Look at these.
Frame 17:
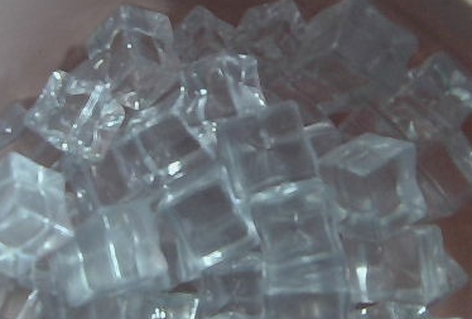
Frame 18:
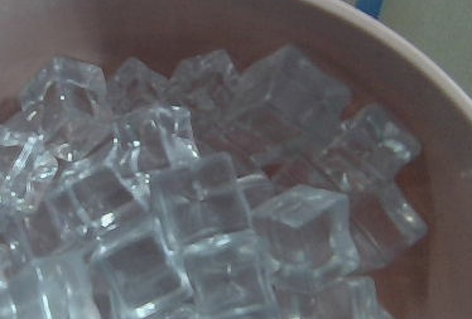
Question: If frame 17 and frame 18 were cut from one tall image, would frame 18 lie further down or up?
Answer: up

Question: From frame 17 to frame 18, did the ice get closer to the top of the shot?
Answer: no

